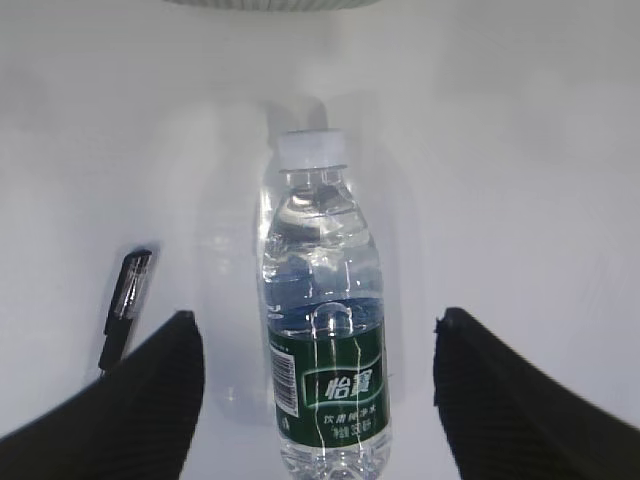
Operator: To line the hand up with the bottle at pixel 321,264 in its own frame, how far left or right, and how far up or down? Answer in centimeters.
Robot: 0.4 centimetres to the right; 4.1 centimetres down
